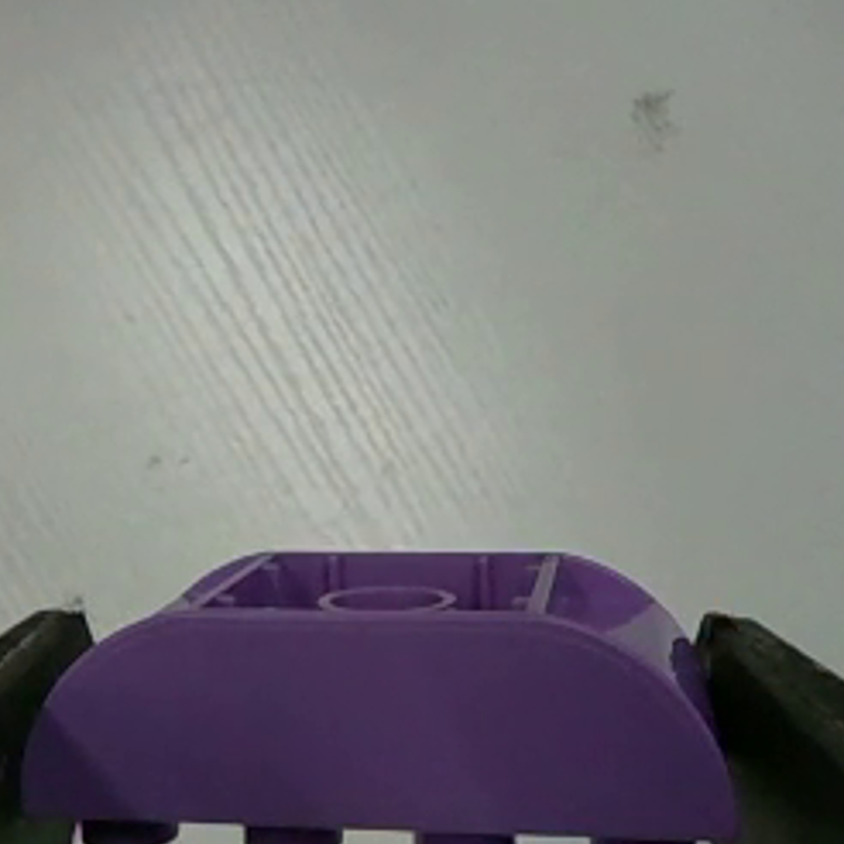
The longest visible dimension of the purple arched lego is 0.057m.
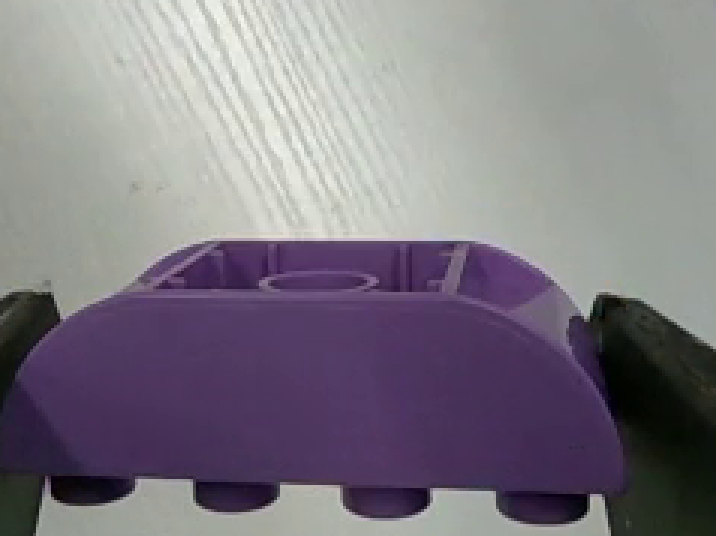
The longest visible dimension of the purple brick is 0.057m.
